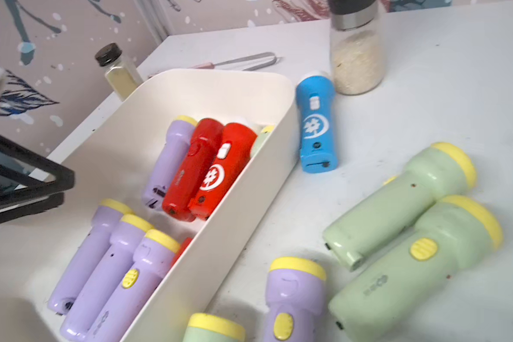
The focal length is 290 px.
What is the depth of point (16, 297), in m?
0.347
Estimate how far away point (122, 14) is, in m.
0.689
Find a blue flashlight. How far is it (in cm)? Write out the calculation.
Pixel: (314, 90)
Opposite edges: (314, 74), (318, 172)
Size in the image = √((318 - 314)² + (172 - 74)²) = 98 px
Actual size ≈ 11.4 cm
Distance = focal length × actual size / size in the image = 290 × 11.4 / 98 = 33.7 cm
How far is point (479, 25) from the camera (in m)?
0.364
